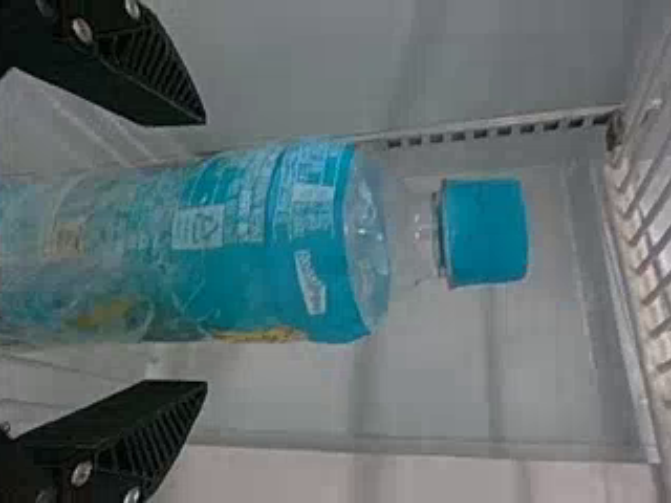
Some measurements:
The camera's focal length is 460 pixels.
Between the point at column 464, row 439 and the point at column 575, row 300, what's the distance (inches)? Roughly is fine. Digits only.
4
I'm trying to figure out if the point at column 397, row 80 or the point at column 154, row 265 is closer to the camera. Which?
point at column 154, row 265
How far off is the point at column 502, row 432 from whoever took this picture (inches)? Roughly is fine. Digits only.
10
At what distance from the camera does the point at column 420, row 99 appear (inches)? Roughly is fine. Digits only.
10
